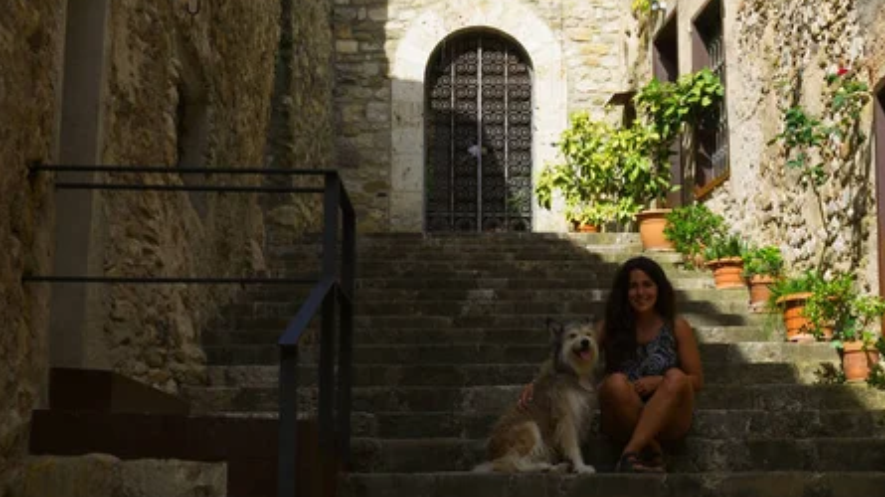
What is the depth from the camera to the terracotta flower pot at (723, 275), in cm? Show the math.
Edge pixels: (707, 266), (743, 266)
True size parallel to the image plane ≈ 25.8 cm
Size in pixels = 743 − 707 = 36 px
Focal length ≈ 1170 px
Distance = focal length × true size / size in pixels = 1170 × 25.8 / 36 = 838.5 cm
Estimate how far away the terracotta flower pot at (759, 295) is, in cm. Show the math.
Edge pixels: (761, 274), (761, 312)
True size parallel to the image plane ≈ 24.9 cm
Size in pixels = 312 − 274 = 38 px
Distance = focal length × true size / size in pixels = 1170 × 24.9 / 38 = 766.7 cm
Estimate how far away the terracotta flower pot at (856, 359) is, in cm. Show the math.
Edge pixels: (858, 340), (858, 382)
True size parallel to the image plane ≈ 22.4 cm
Size in pixels = 382 − 340 = 42 px
Distance = focal length × true size / size in pixels = 1170 × 22.4 / 42 = 624.0 cm
